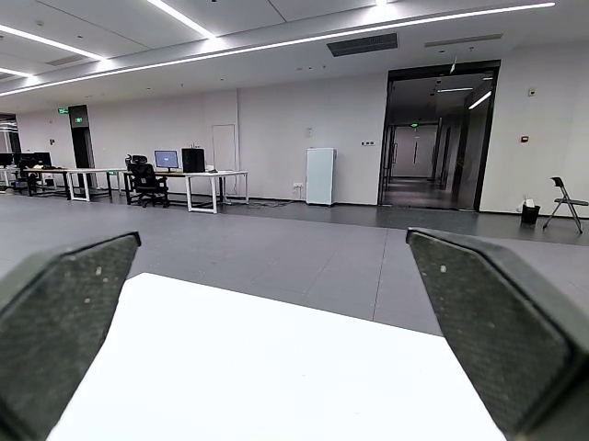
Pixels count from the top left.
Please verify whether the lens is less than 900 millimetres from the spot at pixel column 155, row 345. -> Yep.
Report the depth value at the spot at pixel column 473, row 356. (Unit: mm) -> 70
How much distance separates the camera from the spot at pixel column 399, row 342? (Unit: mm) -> 432
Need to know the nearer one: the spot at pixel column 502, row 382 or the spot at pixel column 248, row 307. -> spot at pixel column 502, row 382
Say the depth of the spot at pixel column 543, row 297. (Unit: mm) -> 55
